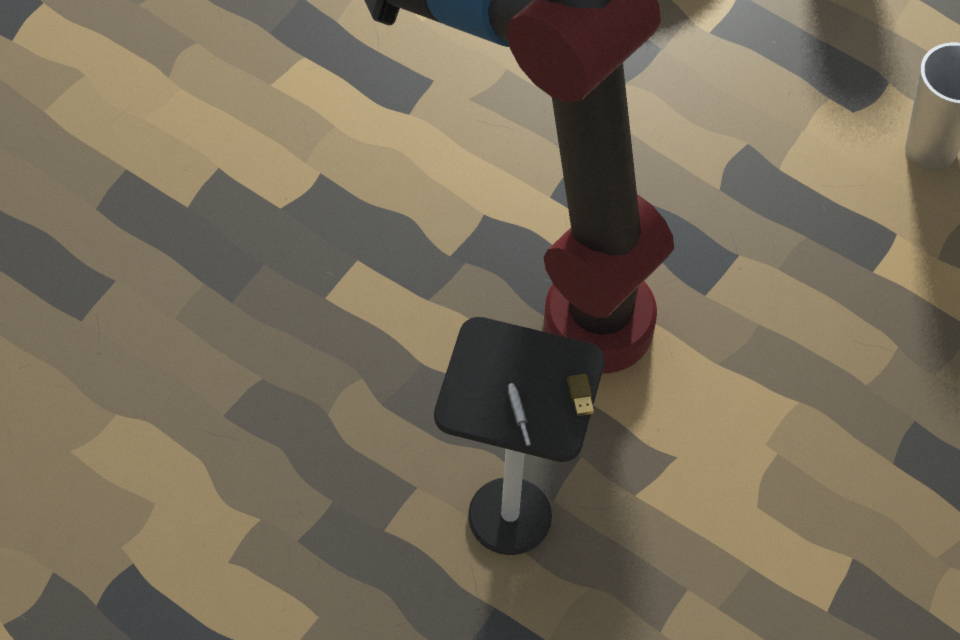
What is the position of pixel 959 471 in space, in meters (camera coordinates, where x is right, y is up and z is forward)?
(0.395, -0.125, 1.623)

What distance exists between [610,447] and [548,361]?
0.770 feet

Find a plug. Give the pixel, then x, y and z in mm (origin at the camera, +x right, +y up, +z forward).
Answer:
[580,394], at (71, -53, 1392)

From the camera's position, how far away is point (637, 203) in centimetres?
153.1

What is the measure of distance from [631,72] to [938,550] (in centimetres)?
53.3

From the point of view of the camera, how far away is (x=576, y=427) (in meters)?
1.387

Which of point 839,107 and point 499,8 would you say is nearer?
point 499,8

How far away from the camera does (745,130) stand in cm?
179.7

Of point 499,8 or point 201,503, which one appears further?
point 201,503

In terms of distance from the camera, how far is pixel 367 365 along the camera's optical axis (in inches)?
65.49

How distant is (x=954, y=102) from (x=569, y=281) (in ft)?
1.244

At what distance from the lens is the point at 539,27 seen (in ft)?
4.301

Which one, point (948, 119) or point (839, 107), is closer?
point (948, 119)

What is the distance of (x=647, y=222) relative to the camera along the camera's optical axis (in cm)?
156.3

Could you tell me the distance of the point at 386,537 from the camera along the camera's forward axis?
5.192 feet

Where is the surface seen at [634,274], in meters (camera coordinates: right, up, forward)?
(0.122, 0.036, 1.558)

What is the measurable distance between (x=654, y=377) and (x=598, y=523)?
0.145m

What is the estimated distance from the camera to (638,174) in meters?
1.770
